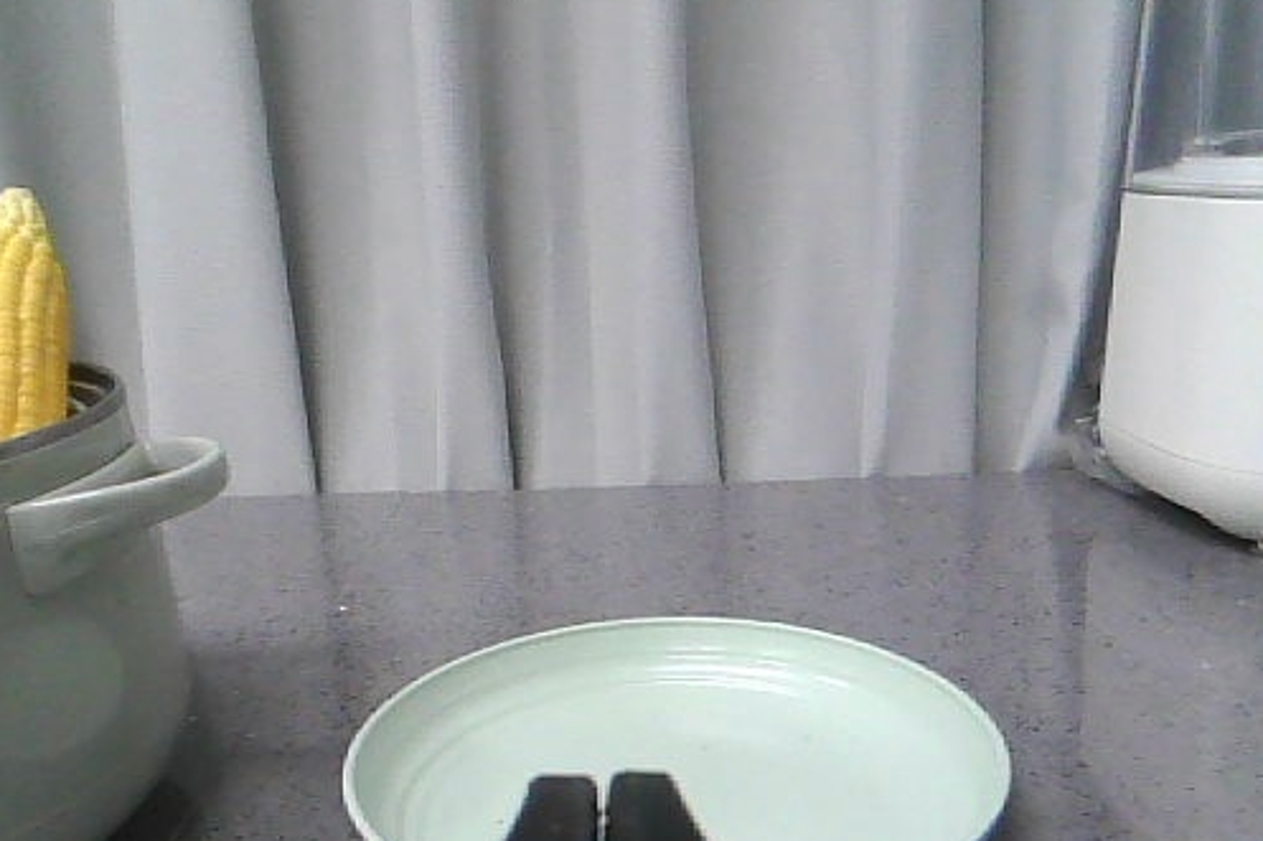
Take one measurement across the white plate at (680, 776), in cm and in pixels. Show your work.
Actual size ≈ 19.0 cm
Edge pixels: (355, 739), (996, 813)
Size in pixels = √((996 − 355)² + (813 − 739)²) = 645 px
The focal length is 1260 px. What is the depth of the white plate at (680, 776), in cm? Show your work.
Distance from the camera = focal length × actual size ÷ size in pixels = 1260 × 19.0 ÷ 645 = 37.1 cm
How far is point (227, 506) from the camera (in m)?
0.767
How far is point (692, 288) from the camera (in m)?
0.734
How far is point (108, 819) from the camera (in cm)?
35.7
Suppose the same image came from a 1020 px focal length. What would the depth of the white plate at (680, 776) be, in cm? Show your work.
Distance from the camera = focal length × actual size ÷ size in pixels = 1020 × 19.0 ÷ 645 = 30.0 cm
